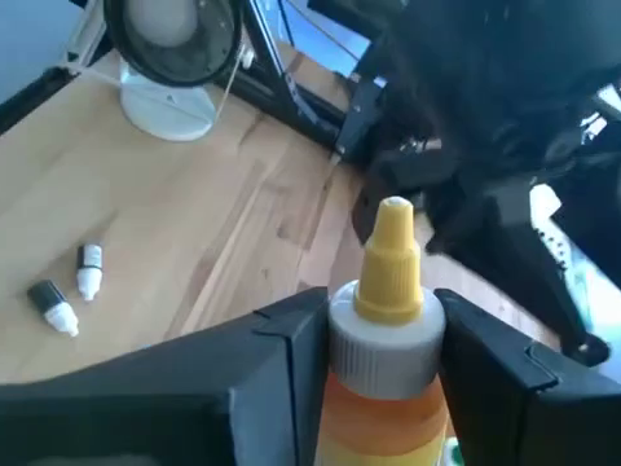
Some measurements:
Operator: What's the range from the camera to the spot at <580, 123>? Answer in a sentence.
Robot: The spot at <580, 123> has a depth from the camera of 18.5 centimetres.
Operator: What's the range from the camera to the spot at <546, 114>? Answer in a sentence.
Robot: The spot at <546, 114> has a depth from the camera of 17.8 centimetres.
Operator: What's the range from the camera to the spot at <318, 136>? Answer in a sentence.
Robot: The spot at <318, 136> has a depth from the camera of 58.5 centimetres.
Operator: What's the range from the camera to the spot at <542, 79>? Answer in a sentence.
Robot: The spot at <542, 79> has a depth from the camera of 17.1 centimetres.
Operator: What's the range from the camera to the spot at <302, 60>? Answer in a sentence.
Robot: The spot at <302, 60> has a depth from the camera of 66.3 centimetres.
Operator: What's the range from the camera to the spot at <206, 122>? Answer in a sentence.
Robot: The spot at <206, 122> has a depth from the camera of 51.2 centimetres.
